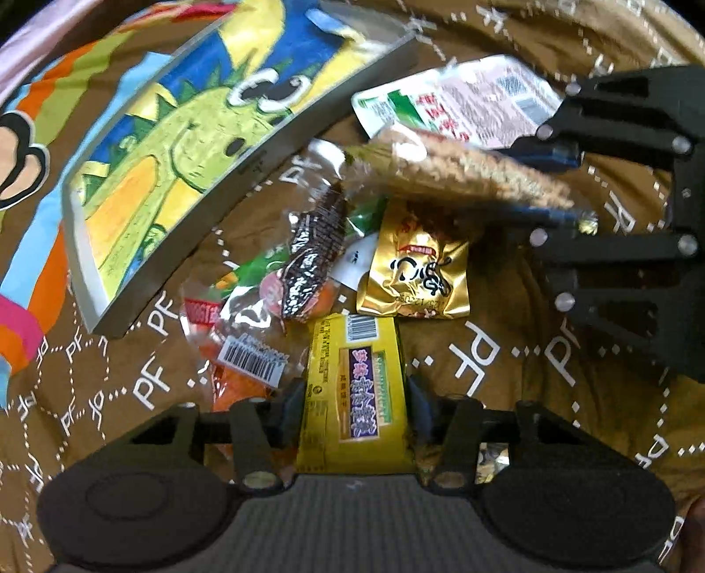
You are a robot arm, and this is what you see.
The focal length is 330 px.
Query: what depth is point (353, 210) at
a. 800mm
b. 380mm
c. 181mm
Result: c. 181mm
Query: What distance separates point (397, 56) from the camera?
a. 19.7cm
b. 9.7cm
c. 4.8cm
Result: a. 19.7cm
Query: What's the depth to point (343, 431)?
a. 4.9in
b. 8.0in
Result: a. 4.9in
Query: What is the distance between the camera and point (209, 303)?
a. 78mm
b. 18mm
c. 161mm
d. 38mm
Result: c. 161mm
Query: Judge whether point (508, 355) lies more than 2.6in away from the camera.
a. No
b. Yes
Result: b. Yes
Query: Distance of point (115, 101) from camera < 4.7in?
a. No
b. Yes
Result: a. No
